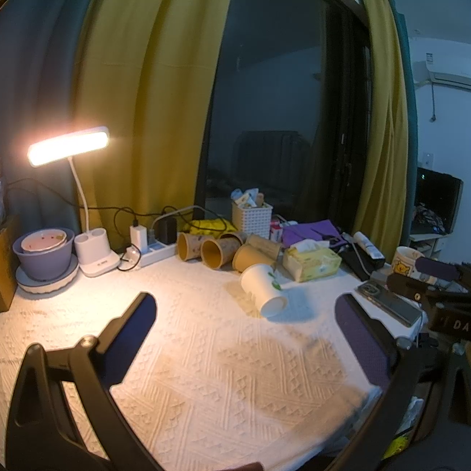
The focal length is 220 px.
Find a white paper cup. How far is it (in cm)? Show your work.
Location: (258, 282)
Edges: (251, 265), (275, 314)
Span in pixels = sqrt((275 - 251)**2 + (314 - 265)**2) = 55 px
Actual span ~ 10.0 cm
Depth = focal length * actual span / span in pixels = 220 * 10.0 / 55 = 40.0 cm
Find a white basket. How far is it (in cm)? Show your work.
Location: (248, 220)
Edges: (232, 216), (270, 221)
Span in pixels = sqrt((270 - 232)**2 + (221 - 216)**2) = 38 px
Actual span ~ 11.7 cm
Depth = focal length * actual span / span in pixels = 220 * 11.7 / 38 = 67.7 cm
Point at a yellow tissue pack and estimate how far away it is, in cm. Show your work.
Location: (309, 265)
Edges: (311, 250), (311, 280)
Span in pixels = 280 - 250 = 30 px
Actual span ~ 6.9 cm
Depth = focal length * actual span / span in pixels = 220 * 6.9 / 30 = 50.6 cm
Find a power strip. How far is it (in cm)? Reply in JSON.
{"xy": [158, 252], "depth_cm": 52.6}
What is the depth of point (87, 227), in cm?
44.1
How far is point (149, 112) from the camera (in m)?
0.433
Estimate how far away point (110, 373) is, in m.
0.063
